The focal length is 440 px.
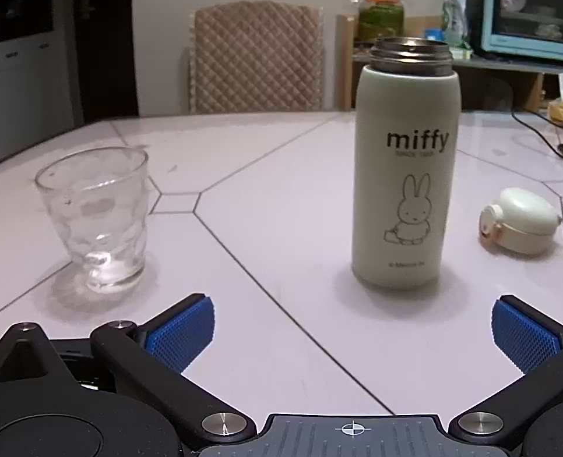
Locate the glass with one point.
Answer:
[93,216]

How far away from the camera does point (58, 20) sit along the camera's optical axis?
266.5 cm

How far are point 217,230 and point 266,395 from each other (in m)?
0.193

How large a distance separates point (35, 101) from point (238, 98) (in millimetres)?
2023

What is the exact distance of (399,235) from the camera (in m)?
0.273

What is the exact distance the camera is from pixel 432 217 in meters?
0.267

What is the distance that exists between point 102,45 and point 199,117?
2666 millimetres

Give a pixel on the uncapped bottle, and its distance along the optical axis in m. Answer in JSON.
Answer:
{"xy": [405, 172], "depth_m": 0.251}

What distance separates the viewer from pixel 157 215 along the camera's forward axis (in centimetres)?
42.2

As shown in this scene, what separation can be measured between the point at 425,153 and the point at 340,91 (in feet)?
3.969

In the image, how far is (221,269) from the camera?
337mm

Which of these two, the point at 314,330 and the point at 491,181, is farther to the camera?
the point at 491,181

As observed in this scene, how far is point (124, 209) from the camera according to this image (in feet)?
0.936

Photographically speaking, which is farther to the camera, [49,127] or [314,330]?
[49,127]

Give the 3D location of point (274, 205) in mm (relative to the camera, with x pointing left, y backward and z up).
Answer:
(7, -430, 23)

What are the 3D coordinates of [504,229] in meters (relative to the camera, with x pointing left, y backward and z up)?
(-0.179, -0.321, -0.003)

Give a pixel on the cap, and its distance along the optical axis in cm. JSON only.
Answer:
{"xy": [520, 220], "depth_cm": 31.2}

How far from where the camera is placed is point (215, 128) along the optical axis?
68.2cm

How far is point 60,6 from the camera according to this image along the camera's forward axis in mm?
2632

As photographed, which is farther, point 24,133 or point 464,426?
point 24,133
